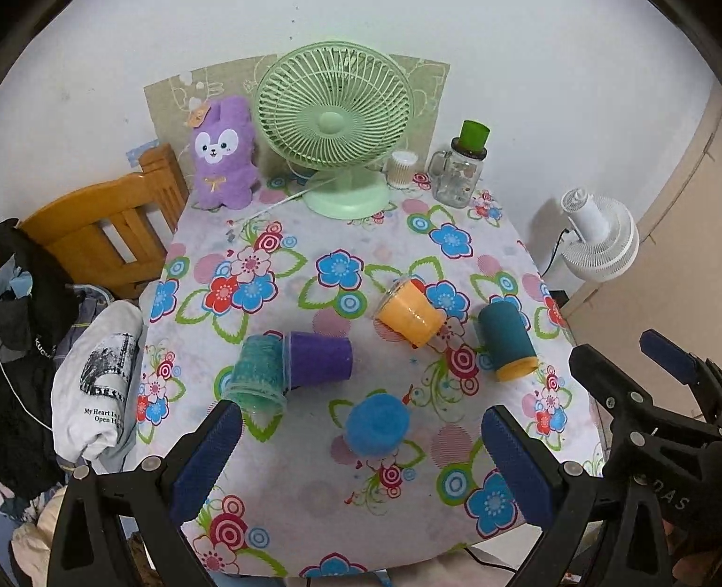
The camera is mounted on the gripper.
(1) Looking at this photo, is the teal cup near column 257, row 371 farther from the camera than the orange cup near column 408, row 314? (yes/no)
Solution: no
(2) Find the distance between the green desk fan near column 335, row 129 and the camera. No need to be exact. Answer in a sentence.
Solution: Its depth is about 332 millimeters.
(3) What's the range from the camera to the purple cup near column 319, row 359? No need to be exact. Tell me briefly.
Solution: 311 millimeters or so.
(4) Could you estimate how far the cotton swab jar near column 401, row 168 is from the camera? No need to be exact. Tell me briefly.
Solution: Roughly 555 millimeters.
(5) Out of the purple plush rabbit near column 222, row 154 and the flowered tablecloth near column 309, row 481, which is closer in? Tell me briefly.
Solution: The flowered tablecloth, by the look of it.
(6) What's the camera's distance to the green cap near column 474, row 136? No need to be exact. Tell me briefly.
Solution: Close to 448 millimeters.
